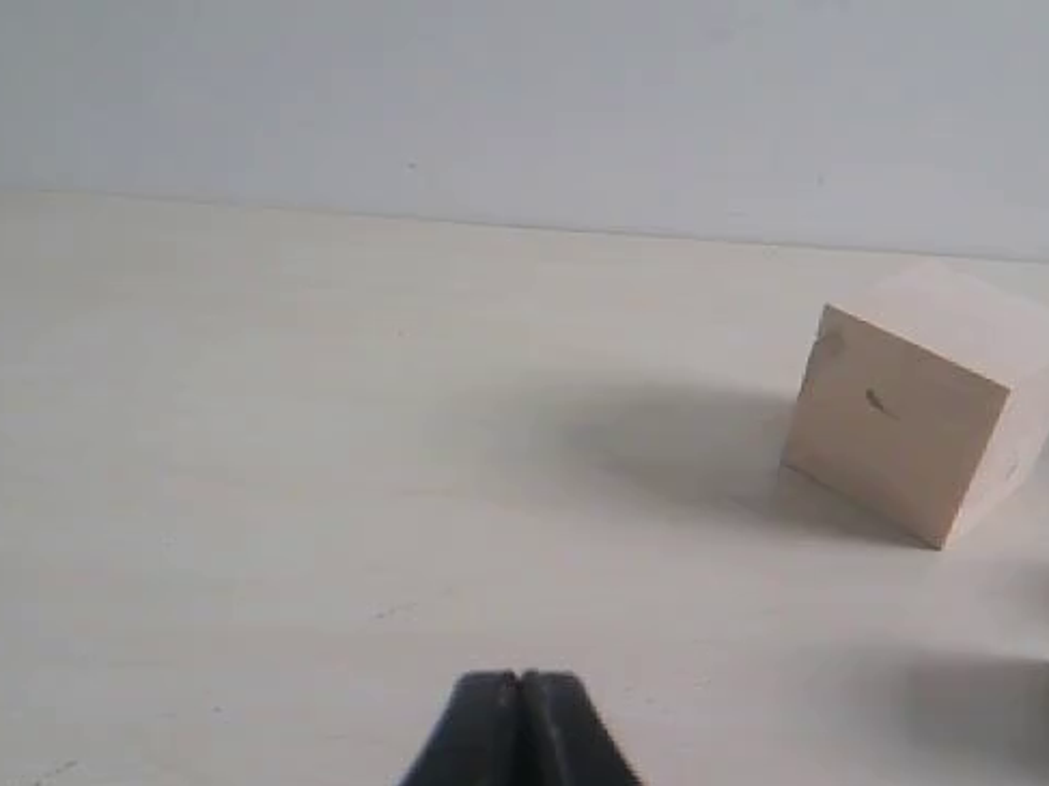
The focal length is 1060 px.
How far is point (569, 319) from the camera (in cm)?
56.9
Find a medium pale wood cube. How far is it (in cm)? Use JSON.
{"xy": [940, 375], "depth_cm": 40.7}
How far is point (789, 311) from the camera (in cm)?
60.0
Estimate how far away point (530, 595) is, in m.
0.388
